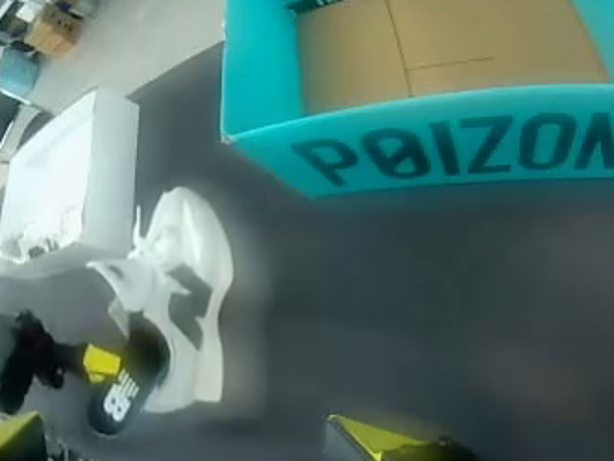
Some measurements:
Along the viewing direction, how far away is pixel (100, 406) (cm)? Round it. ~34 centimeters
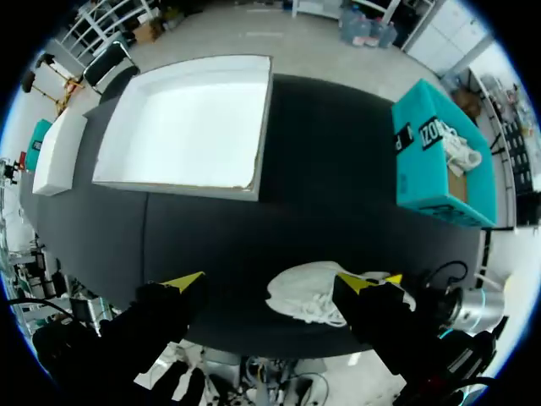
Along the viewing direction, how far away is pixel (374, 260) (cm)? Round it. ~33 centimeters
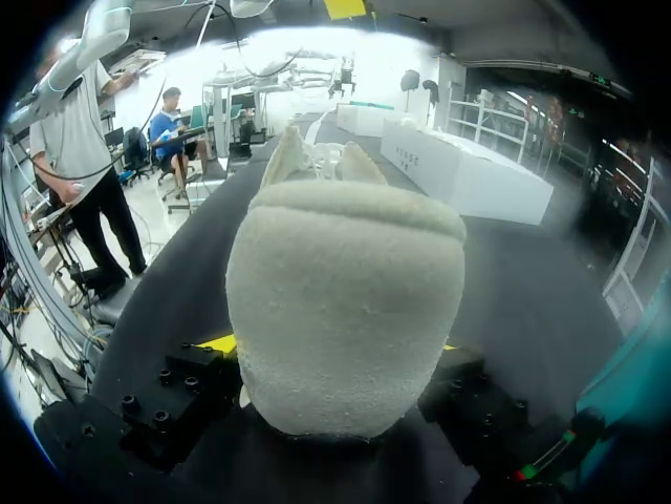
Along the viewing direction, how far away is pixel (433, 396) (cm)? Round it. ~6 centimeters
